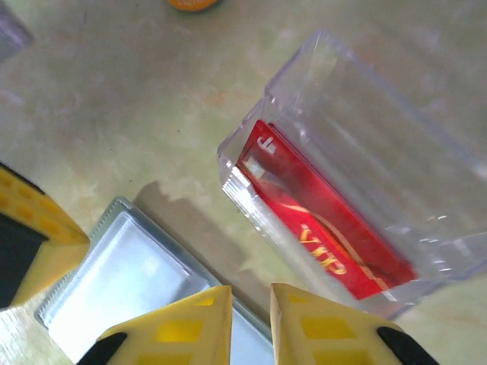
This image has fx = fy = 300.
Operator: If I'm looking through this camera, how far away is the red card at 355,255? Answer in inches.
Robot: 5.1 inches
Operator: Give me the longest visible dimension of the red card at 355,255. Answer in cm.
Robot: 9.1 centimeters
